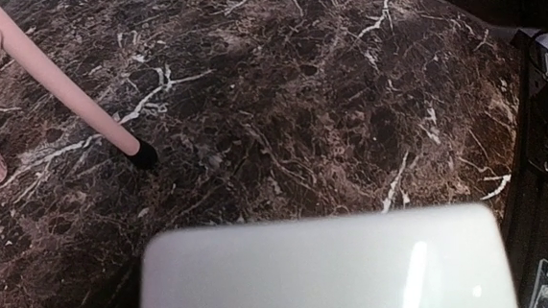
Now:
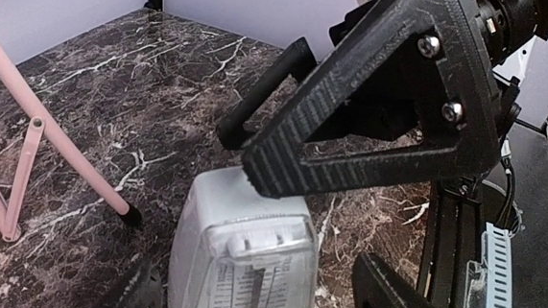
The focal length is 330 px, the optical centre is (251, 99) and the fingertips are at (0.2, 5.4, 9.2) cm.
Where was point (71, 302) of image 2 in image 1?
[60, 266]
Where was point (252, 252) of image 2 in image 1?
out of view
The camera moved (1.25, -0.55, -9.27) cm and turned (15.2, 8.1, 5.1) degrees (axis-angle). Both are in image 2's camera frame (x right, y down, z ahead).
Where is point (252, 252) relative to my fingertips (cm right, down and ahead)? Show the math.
Same point in image 1: out of view, so can't triangulate
Depth by eye ≈ 9.0 cm
Right of the camera ≈ 0.1 cm
Down from the camera ≈ 4.5 cm
From the fingertips = (right, down, depth) - fingertips = (0.1, 4.5, 9.0) - (0.2, 5.4, 9.2) = (-0.1, -0.9, -0.2) cm
Is that point where the fingertips would close? yes
